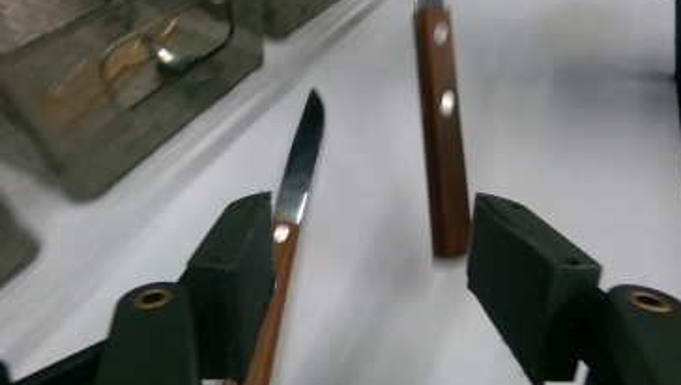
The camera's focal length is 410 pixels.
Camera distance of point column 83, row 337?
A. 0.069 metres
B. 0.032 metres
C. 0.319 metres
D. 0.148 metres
D
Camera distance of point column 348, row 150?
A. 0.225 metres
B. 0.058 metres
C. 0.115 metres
A
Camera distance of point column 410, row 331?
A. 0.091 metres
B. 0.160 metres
B
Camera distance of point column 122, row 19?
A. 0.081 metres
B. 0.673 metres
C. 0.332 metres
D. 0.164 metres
D
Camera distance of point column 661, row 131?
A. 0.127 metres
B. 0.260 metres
B
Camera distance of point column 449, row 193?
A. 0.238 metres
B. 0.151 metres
B
